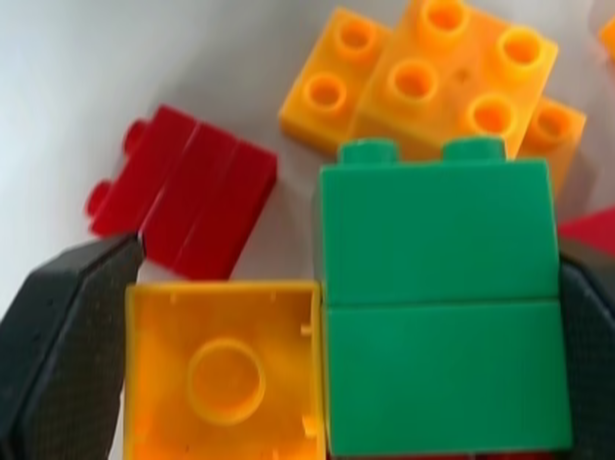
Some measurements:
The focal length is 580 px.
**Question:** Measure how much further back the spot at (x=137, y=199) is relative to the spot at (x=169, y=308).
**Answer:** 30 millimeters.

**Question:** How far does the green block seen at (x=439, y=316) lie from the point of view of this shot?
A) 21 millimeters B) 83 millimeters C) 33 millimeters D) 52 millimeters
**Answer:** B)

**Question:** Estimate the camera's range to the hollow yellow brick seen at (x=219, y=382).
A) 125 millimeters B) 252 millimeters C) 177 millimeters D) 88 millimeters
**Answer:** D)

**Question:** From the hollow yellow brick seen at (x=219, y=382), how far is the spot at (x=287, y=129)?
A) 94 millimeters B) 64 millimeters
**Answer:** B)

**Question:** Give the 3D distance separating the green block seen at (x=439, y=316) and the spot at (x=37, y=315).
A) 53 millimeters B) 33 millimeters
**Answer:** A)

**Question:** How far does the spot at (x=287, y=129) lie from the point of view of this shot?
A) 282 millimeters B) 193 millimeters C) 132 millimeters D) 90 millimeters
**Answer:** C)

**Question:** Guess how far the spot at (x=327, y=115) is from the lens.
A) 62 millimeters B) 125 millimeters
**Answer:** B)

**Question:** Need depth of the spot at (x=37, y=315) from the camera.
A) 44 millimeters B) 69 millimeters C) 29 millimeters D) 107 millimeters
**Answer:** B)

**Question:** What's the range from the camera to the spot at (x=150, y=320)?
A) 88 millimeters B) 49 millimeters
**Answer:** A)

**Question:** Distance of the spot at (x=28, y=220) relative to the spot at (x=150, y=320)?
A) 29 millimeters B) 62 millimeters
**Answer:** B)

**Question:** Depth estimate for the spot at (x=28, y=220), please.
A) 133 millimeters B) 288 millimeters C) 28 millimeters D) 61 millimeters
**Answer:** A)

